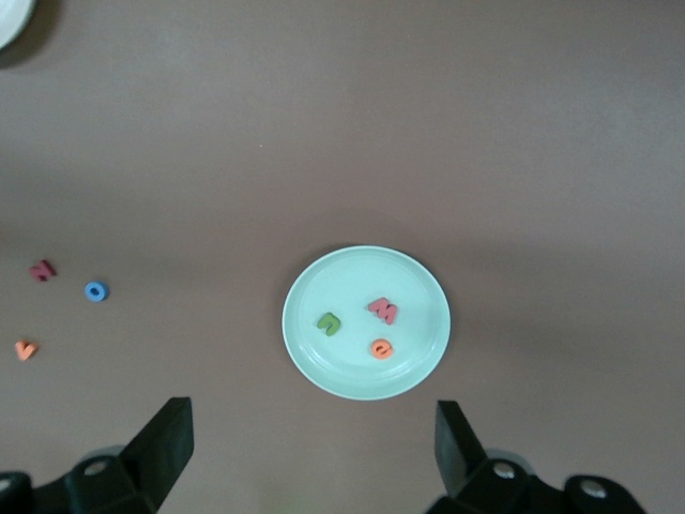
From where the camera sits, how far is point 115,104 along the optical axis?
1.511 ft

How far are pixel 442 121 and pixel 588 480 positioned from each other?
0.408m

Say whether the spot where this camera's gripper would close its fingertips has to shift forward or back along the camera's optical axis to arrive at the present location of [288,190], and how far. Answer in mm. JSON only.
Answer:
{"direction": "forward", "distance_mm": 313}

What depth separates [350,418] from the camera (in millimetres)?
550

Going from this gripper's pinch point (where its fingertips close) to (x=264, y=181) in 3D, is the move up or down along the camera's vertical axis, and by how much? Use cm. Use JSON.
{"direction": "up", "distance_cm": 14.8}

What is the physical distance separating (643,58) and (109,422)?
0.785m

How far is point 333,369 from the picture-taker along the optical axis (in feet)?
1.716

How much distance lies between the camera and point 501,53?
0.429m

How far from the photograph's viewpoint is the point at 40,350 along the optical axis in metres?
0.546

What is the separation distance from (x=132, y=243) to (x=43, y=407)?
0.284 meters

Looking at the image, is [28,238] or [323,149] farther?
[28,238]

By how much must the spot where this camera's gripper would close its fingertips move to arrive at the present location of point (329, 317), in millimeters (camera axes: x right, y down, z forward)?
(-9, 12, 342)

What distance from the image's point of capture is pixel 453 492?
0.121 m

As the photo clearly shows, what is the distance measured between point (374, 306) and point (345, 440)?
201 millimetres

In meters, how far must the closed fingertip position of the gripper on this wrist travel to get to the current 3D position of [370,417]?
0.415

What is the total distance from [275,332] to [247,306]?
0.048 m

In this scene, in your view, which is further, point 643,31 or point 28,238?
point 28,238

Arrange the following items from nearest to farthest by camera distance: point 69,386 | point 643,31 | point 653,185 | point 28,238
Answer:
point 643,31 < point 653,185 < point 28,238 < point 69,386

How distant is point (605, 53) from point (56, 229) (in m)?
0.652

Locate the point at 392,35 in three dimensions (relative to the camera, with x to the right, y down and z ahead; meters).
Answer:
(0.049, -0.233, 0.430)

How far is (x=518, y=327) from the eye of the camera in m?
0.506

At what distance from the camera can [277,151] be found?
466mm

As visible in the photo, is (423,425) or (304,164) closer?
(304,164)

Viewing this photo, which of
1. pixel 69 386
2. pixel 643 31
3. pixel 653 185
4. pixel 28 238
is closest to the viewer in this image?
pixel 643 31

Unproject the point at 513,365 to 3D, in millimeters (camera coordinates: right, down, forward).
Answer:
(212, 135, 520)

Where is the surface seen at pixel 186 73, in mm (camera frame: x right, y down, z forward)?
(-173, -202, 449)

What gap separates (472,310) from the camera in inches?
19.83
